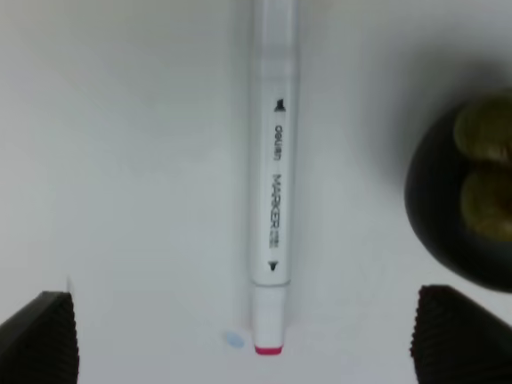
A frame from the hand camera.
Q: Compute the displacement from the fingertips to the marker located at 272,161 in the end-effector frame. In metres, please. Digits only. Count right and up and forward as positive.
A: +0.011, +0.010, +0.062
